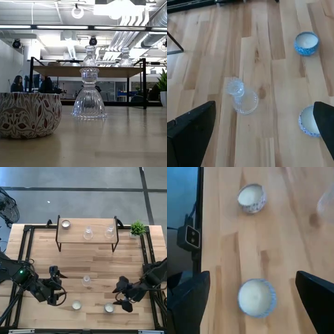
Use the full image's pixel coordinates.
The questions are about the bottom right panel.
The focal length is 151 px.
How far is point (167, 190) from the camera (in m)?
1.96
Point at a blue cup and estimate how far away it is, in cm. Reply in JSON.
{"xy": [256, 298], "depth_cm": 24.3}
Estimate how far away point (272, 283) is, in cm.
27.2
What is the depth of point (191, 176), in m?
1.86
